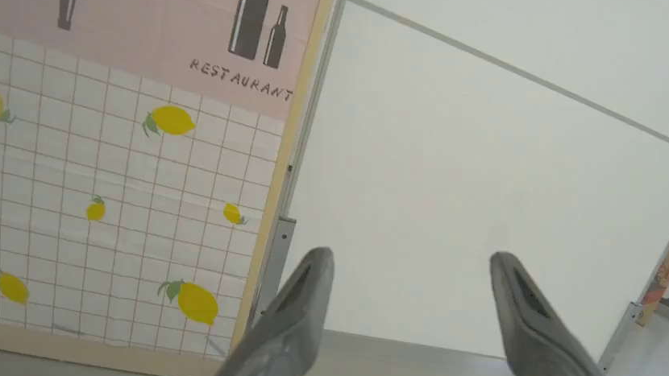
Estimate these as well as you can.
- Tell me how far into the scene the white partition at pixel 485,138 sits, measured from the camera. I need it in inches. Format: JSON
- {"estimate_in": 37.7}
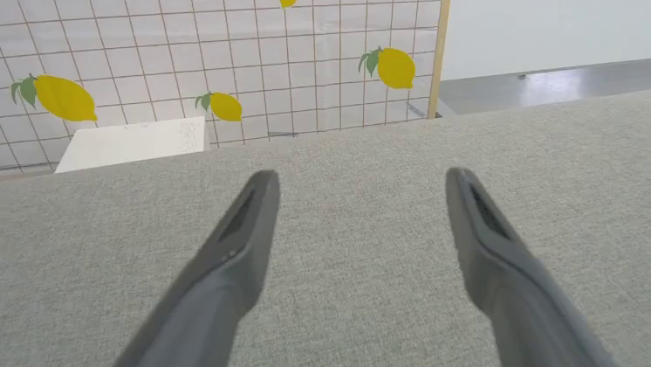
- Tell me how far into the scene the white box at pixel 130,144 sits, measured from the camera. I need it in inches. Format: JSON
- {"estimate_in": 28.1}
